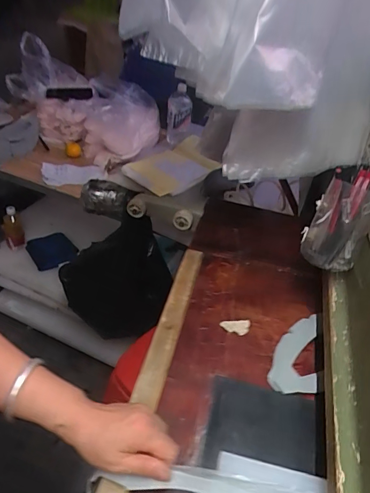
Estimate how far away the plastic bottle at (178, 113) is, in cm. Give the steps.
Opposite edges: (180, 82), (177, 143)
Real size ≈ 22.3 cm
Size in pixels = sqrt((180 - 177)^2 + (143 - 82)^2) = 61 px
Focal length ≈ 380 px
Distance from the camera = focal length * real size / size in pixels = 380 * 22.3 / 61 = 138.9 cm
